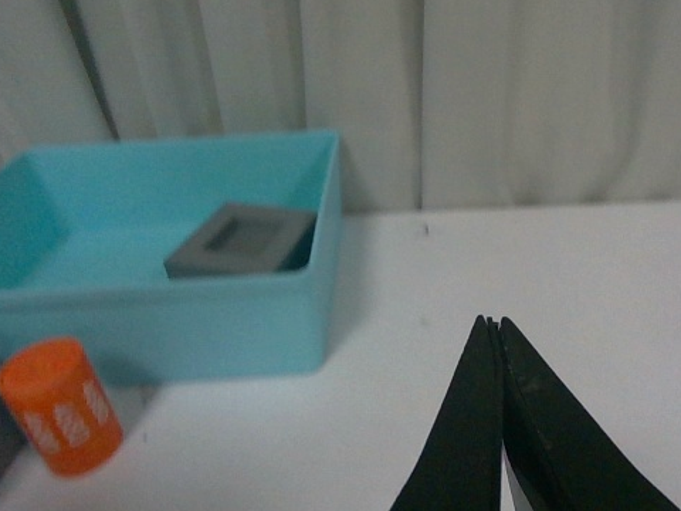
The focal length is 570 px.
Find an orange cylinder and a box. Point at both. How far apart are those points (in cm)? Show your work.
Orange cylinder: at (47, 382), depth ≈ 32.6 cm
Box: at (75, 226), depth ≈ 59.5 cm
Difference across the image ≈ 17.0 cm
Depth difference = 59.5 - 32.6 = 26.9 cm
Total distance = √(difference across the image² + depth difference²) = √(17.0² + 26.9²) = 31.8 cm
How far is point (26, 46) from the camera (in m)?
0.499
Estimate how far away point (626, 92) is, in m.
0.565
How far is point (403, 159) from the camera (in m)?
0.591
